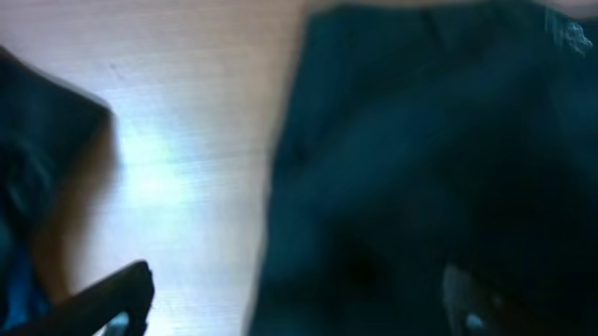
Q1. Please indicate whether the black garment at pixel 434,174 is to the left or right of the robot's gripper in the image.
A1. right

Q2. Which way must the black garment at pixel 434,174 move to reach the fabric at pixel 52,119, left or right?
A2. left

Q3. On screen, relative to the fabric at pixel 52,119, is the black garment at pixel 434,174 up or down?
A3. down

